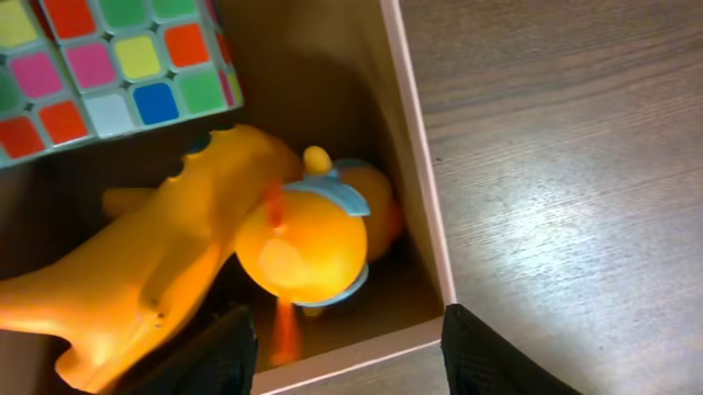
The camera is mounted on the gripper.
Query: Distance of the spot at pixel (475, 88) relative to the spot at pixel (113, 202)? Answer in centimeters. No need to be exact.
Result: ~22 cm
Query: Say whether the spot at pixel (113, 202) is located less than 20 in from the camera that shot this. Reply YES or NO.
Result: YES
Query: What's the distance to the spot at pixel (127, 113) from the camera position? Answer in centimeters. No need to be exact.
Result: Roughly 15 cm.
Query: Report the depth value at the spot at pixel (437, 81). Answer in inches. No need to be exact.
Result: Around 9 in.
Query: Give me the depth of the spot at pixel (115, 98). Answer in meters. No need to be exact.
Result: Around 0.15 m.
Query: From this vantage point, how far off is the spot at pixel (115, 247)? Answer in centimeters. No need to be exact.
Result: It's 15 cm away.
